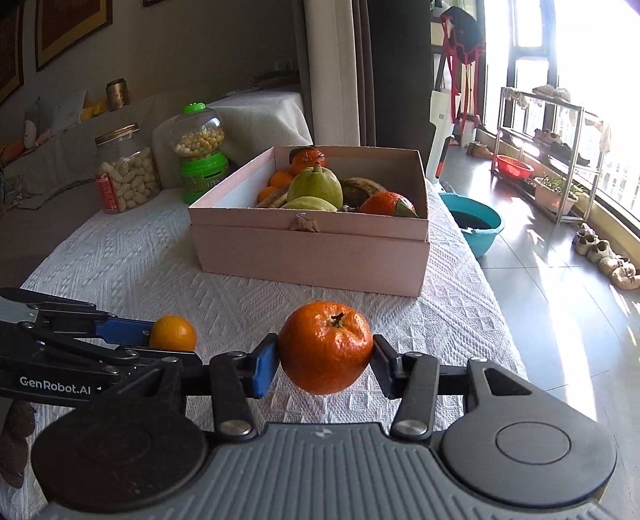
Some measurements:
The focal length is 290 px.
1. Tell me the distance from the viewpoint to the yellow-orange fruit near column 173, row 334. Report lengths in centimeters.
Its depth is about 17 cm.
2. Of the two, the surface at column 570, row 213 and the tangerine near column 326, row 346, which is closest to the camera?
The tangerine near column 326, row 346, by the look of it.
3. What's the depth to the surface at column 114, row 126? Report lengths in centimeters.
Around 93 cm.
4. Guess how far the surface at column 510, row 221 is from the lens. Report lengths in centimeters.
Maybe 144 cm.
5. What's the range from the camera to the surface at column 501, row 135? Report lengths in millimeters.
It's roughly 2205 mm from the lens.
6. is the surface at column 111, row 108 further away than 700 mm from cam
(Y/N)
Y
